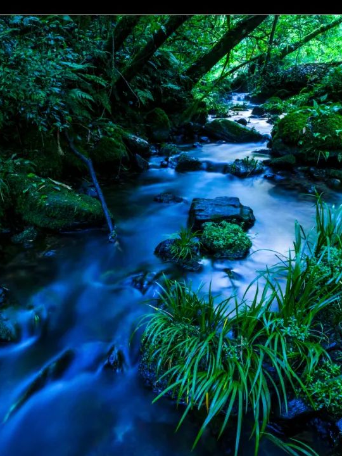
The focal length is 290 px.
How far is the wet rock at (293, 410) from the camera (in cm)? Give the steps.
Opposite edges: (278, 417), (311, 407)
Actual span ≈ 24.1 cm
Apparent span = √((311 - 278)² + (417 - 407)²) = 34 px
Distance from the camera = focal length × actual span / apparent span = 290 × 24.1 / 34 = 205.6 cm
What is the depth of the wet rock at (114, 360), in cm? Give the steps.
Opposite edges: (119, 348), (112, 370)
Actual span ≈ 22.1 cm
Apparent span = √((119 - 112)² + (370 - 348)²) = 23 px
Distance from the camera = focal length × actual span / apparent span = 290 × 22.1 / 23 = 278.7 cm
